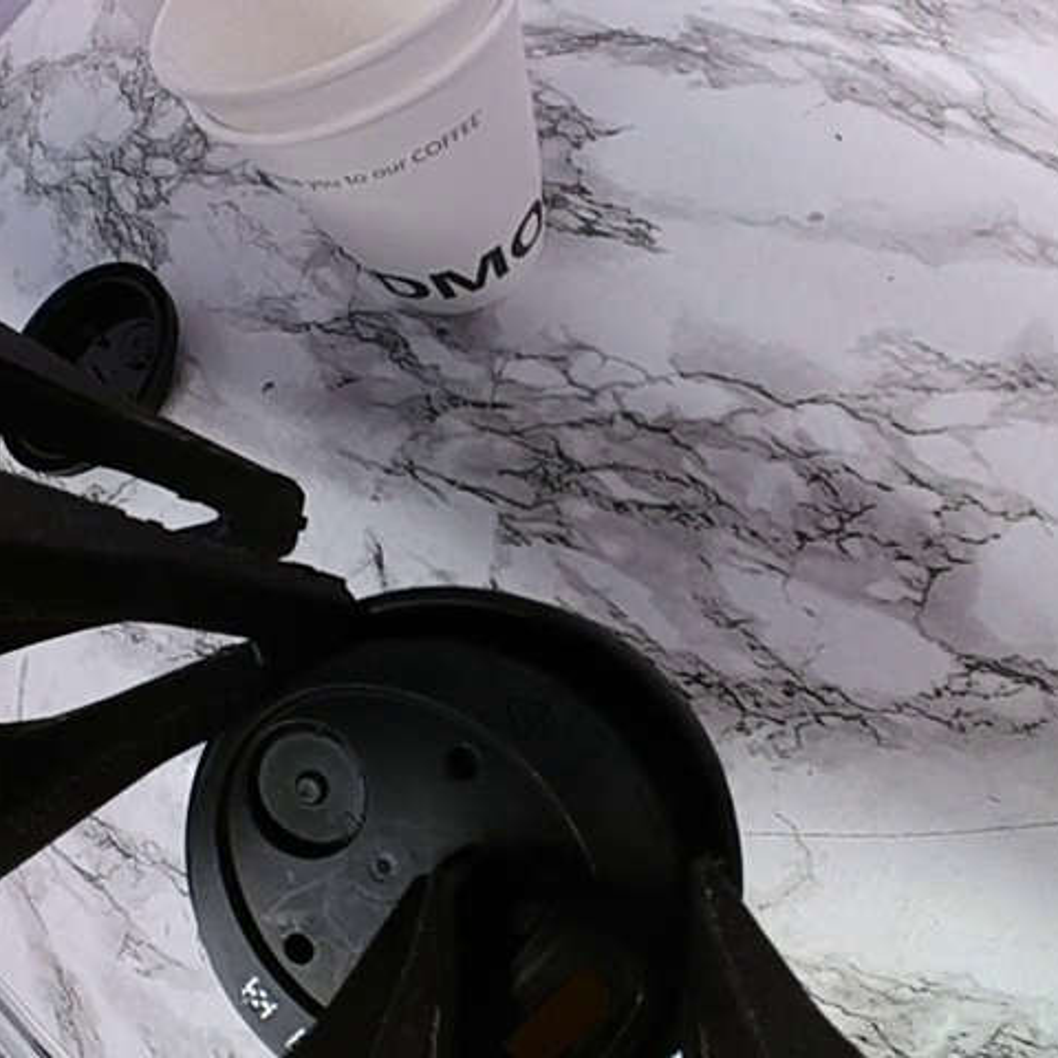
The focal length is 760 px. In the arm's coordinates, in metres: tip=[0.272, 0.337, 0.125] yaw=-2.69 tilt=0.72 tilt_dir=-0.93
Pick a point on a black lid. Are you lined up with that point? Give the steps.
Black lid: at (109, 320)
Going straight down, the gripper lands at: (568, 907)
Offset right in the image ≈ -0.204 m
Offset up in the image ≈ 0.177 m
Image right, in the arm's axes = (cos(yaw), sin(yaw)) = (cos(-2.69), sin(-2.69)) = (-0.900, -0.436)
Image up, in the arm's axes = (-sin(yaw), cos(yaw)) = (0.436, -0.900)
Move = offset right · image right + offset up · image up = -0.204 · (-0.900, -0.436) + 0.177 · (0.436, -0.900) = (0.261, -0.070) m
New position = tip + move = (0.272, 0.337) + (0.261, -0.070) = (0.533, 0.267) m
Length of the move = √(0.261² + (-0.070)²) = 0.270 m
Lined up (within 0.02 m)? 0.270 ≥ 0.02, so no
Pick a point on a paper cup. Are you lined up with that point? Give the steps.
Paper cup: at (428, 181)
Going straight down, the gripper lands at: (568, 907)
Offset right in the image ≈ -0.037 m
Offset up in the image ≈ 0.151 m
Image right, in the arm's axes = (cos(yaw), sin(yaw)) = (cos(-2.69), sin(-2.69)) = (-0.900, -0.436)
Image up, in the arm's axes = (-sin(yaw), cos(yaw)) = (0.436, -0.900)
Move = offset right · image right + offset up · image up = -0.037 · (-0.900, -0.436) + 0.151 · (0.436, -0.900) = (0.099, -0.120) m
New position = tip + move = (0.272, 0.337) + (0.099, -0.120) = (0.371, 0.217) m
Length of the move = √(0.099² + (-0.120)²) = 0.156 m
Lined up (within 0.02 m)? 0.156 ≥ 0.02, so no
